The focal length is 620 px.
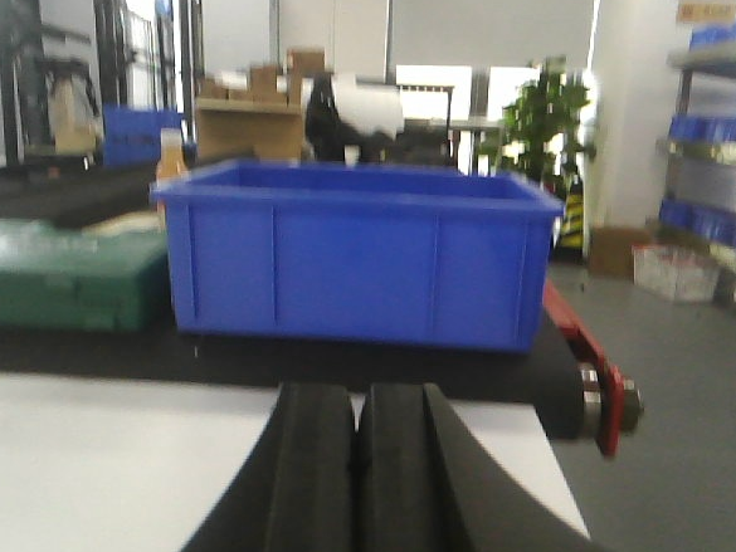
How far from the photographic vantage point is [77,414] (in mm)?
656

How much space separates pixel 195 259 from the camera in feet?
2.461

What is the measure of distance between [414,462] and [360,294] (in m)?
0.655

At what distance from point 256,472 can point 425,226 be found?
25.01 inches

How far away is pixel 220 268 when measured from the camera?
29.56 inches

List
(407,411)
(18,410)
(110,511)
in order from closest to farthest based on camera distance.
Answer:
(407,411) → (110,511) → (18,410)

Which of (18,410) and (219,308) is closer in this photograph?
(18,410)

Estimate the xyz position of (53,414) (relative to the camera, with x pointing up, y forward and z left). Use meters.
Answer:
(-0.144, 0.654, 0.328)

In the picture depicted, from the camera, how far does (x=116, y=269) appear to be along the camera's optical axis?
2.524 ft

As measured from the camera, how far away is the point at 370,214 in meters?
0.713

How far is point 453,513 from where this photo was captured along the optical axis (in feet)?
0.264

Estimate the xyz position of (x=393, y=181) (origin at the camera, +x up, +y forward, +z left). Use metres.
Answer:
(0.157, 1.028, -0.041)

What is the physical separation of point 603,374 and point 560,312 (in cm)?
18.0

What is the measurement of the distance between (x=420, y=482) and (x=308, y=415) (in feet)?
0.076

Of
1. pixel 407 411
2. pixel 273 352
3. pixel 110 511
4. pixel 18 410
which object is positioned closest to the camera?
pixel 407 411

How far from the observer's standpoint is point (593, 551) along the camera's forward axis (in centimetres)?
7.5

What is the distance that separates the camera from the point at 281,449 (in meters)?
0.094

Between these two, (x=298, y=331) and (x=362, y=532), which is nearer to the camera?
(x=362, y=532)

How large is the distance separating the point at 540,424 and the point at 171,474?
377 mm

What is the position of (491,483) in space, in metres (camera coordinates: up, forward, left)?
(-0.029, 0.088, -0.017)

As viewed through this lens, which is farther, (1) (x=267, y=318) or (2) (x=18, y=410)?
(1) (x=267, y=318)

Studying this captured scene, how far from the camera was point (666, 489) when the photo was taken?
1928 mm

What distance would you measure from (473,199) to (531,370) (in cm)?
37.1
